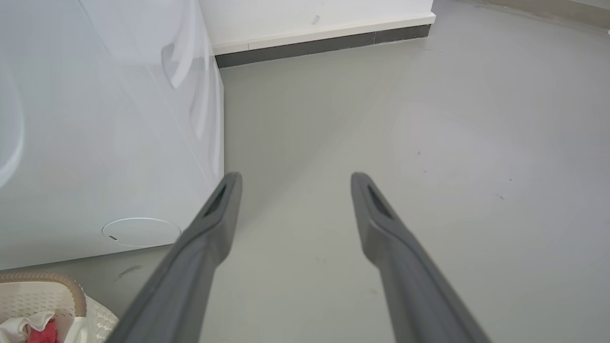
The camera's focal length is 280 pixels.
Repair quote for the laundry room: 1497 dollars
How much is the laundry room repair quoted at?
The repair is quoted at 1497 dollars.
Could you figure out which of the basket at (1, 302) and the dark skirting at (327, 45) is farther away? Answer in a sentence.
The dark skirting lies farther out.
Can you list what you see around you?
A white appliance-like object, a basket with white and red fabric, a grey floor, a white wall with dark skirting, and gripper fingers
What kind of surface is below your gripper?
A smooth grey floor
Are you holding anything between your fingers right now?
No, there is nothing between my fingers.
